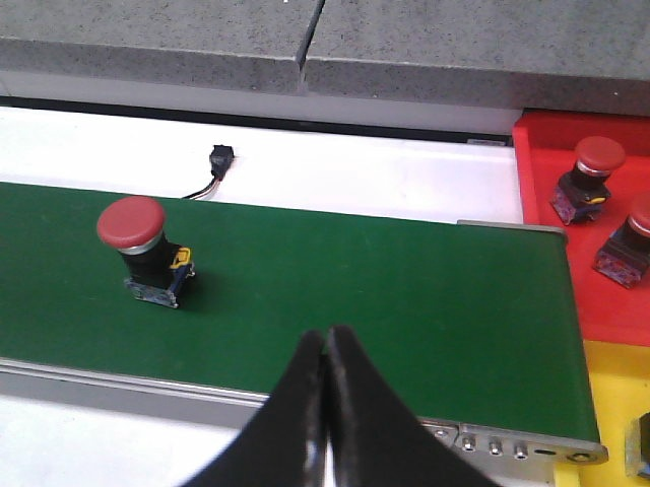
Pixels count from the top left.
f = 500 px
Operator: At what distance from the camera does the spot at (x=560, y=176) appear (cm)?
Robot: 49cm.
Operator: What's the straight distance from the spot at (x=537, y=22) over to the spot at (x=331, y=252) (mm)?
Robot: 329mm.
